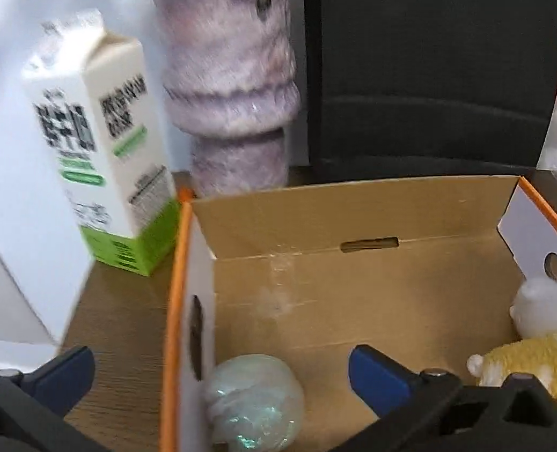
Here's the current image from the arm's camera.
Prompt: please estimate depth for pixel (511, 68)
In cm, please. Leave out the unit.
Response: 31.7

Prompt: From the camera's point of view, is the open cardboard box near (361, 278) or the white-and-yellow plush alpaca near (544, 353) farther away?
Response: open cardboard box

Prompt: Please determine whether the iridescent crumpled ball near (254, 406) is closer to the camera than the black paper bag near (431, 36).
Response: Yes.

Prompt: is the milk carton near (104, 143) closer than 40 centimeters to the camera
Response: Yes.

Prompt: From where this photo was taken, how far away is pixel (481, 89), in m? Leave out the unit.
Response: 0.336

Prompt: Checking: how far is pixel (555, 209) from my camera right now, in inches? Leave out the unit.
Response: 16.6

